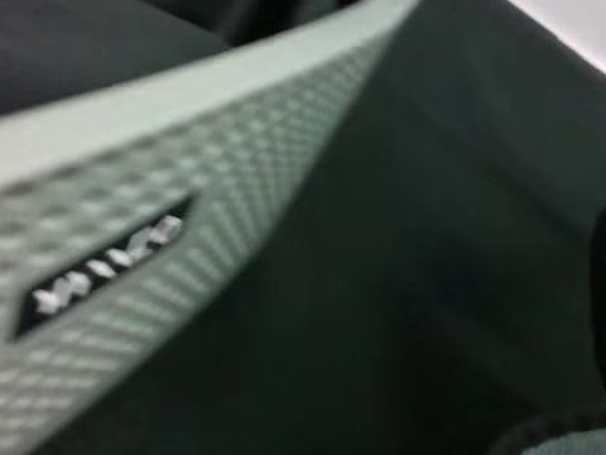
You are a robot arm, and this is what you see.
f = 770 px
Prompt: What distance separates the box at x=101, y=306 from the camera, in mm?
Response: approx. 204 mm

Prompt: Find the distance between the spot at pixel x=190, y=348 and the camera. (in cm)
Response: approx. 31.8 cm

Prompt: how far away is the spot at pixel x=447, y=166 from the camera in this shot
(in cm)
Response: approx. 53.0 cm

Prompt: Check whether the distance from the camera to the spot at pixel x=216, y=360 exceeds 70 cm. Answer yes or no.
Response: no

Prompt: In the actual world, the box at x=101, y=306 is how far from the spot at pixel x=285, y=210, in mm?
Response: approx. 216 mm

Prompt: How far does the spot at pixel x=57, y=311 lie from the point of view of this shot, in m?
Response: approx. 0.182 m

